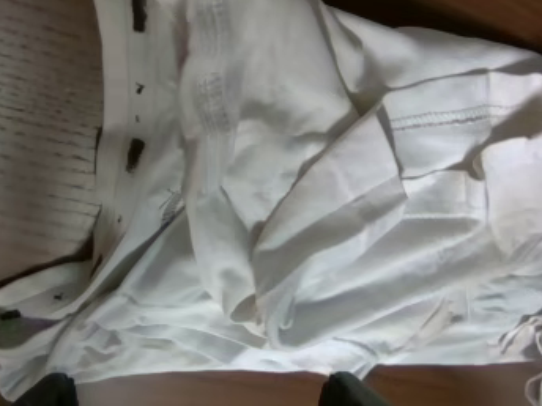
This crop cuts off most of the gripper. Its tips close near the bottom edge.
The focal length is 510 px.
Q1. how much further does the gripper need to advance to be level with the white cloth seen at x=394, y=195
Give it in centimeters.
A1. 11.9 centimeters

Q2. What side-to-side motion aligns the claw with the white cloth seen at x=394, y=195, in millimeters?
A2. right: 79 millimeters

